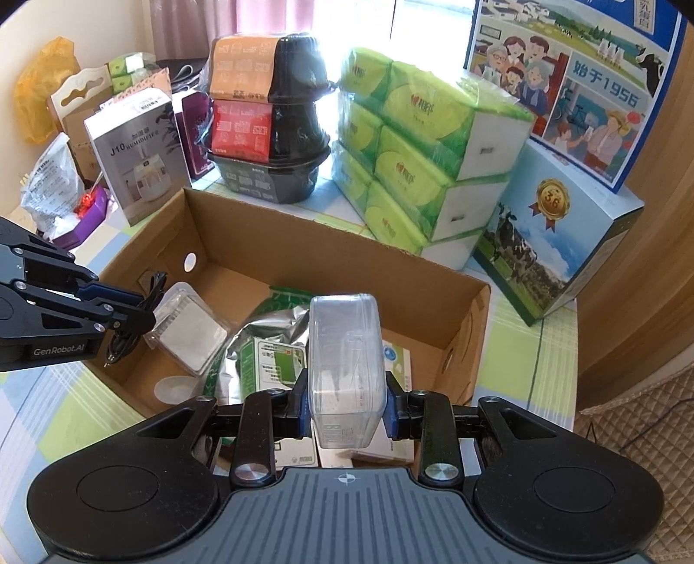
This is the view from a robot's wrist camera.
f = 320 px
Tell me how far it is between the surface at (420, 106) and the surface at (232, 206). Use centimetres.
Estimated: 21.4 cm.
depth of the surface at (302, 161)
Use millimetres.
Estimated at 422 mm.
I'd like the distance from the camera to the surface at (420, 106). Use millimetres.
270 mm or so.
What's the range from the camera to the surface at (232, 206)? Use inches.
Estimated at 12.2 in.
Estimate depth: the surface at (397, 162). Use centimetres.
Maybe 34.5 cm.
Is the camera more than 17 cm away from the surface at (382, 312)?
Yep.
